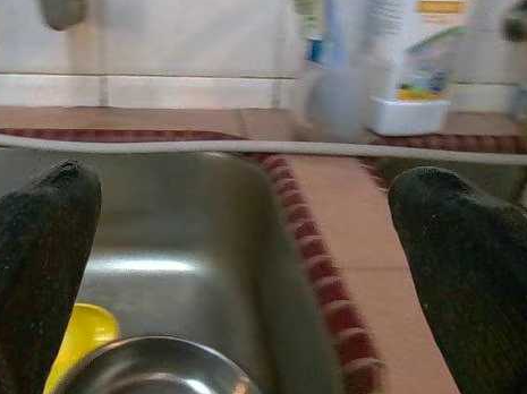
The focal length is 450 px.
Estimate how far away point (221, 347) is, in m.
0.400
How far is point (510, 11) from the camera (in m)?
0.467
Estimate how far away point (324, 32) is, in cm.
37.5
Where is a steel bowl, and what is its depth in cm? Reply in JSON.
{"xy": [153, 391], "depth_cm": 34.8}
